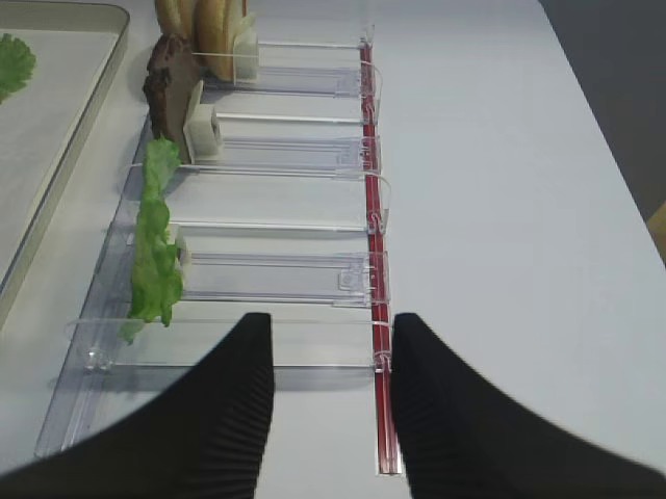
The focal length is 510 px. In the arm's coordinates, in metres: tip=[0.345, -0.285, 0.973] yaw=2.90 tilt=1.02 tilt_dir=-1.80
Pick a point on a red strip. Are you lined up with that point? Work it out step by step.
Red strip: at (387, 441)
Going straight down, the gripper lands at: (337, 486)
Error right in the picture ≈ 0.026 m
Error up in the picture ≈ 0.023 m
Picture right, in the arm's axes = (cos(yaw), sin(yaw)) = (cos(2.90), sin(2.90)) = (-0.971, 0.239)
Picture up, in the arm's axes = (-sin(yaw), cos(yaw)) = (-0.239, -0.971)
Move = error right · picture right + error up · picture up = 0.026 · (-0.971, 0.239) + 0.023 · (-0.239, -0.971) = (-0.031, -0.016) m
New position = tip + move = (0.345, -0.285) + (-0.031, -0.016) = (0.314, -0.301) m
Distance to move = √((-0.031)² + (-0.016)²) = 0.035 m
Lined up (within 0.02 m)? 0.035 ≥ 0.02, so no
